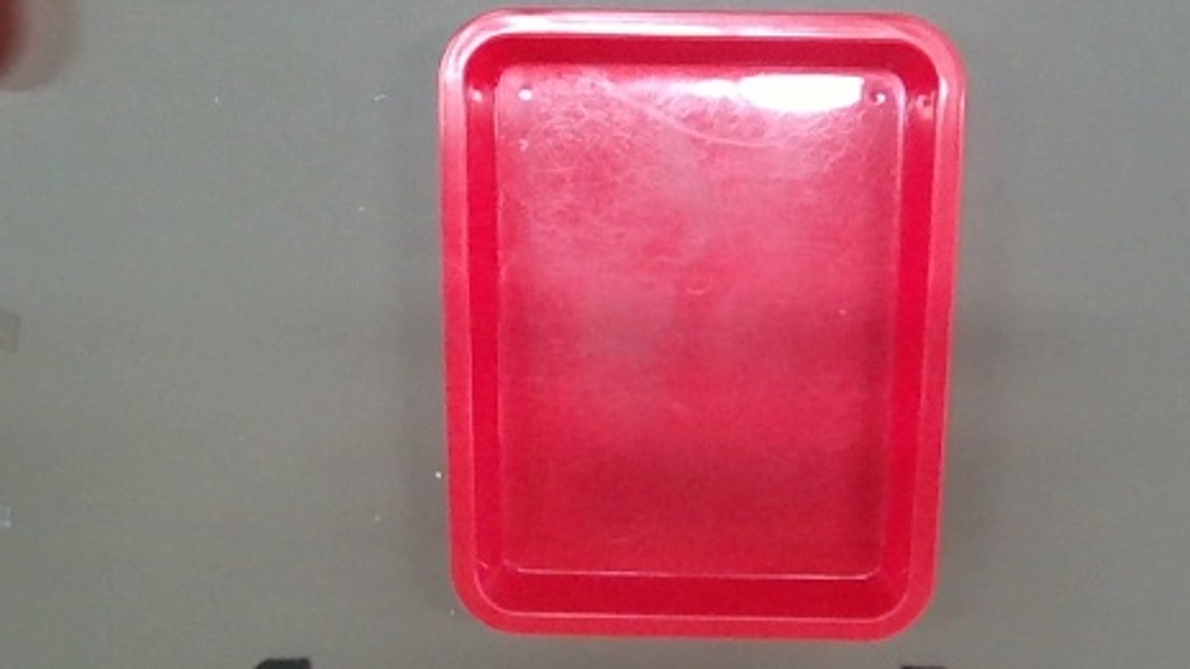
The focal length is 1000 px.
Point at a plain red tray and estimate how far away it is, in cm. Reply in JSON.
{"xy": [701, 324], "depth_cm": 54.5}
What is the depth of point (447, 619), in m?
0.578
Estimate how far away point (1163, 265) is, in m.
0.535
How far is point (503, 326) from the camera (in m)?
0.546
